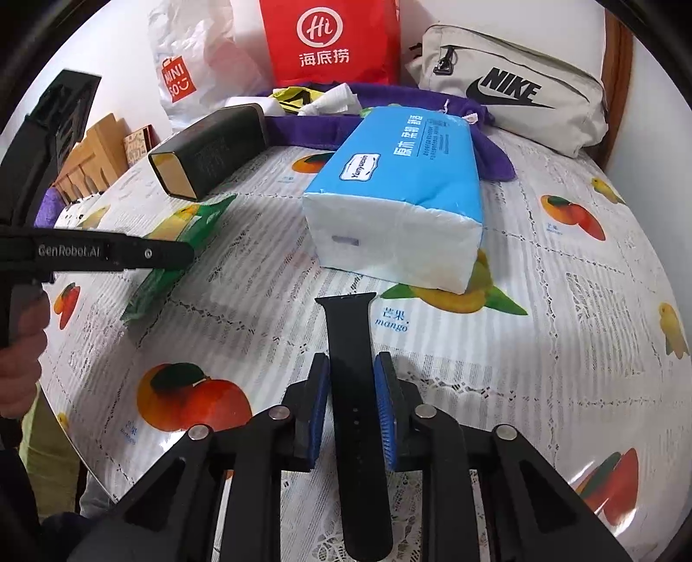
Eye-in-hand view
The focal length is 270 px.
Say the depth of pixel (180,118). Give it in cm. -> 39.5
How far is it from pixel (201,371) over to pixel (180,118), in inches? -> 23.0
